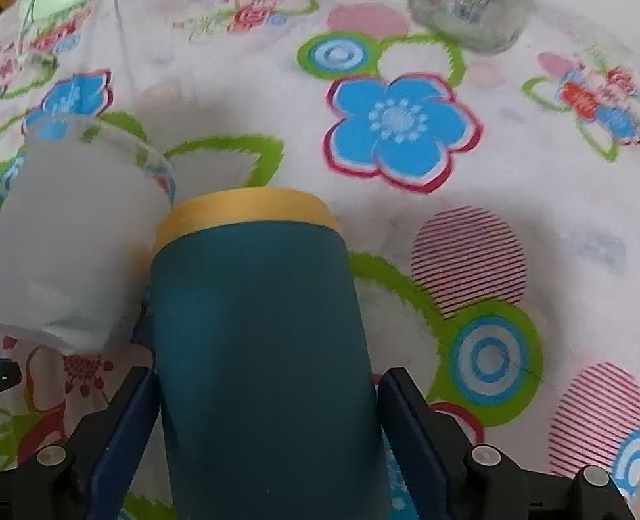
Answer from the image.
> Say how far point 123,185 is from the teal cup near 265,380. Use cm. Roughly is fine. Say it as you would aloud.
eight centimetres
> what's the real distance point 507,292 to point 127,5
Use cm. Roughly is fine. Say it as you would aloud.
thirty-eight centimetres
> Compute the depth of point 258,119 in camera coordinates. Use cm. Roughly is fine. Say it as you would aloud.
twenty-one centimetres
> I want the depth gap: how far behind the teal cup near 265,380 is point 284,157? Use cm. Roughly is fine. Say it as you would aloud.
ten centimetres
> Distance of point 171,28 from the lens? Use cm. Roughly is fine. Say it as you would aloud.
twenty-six centimetres
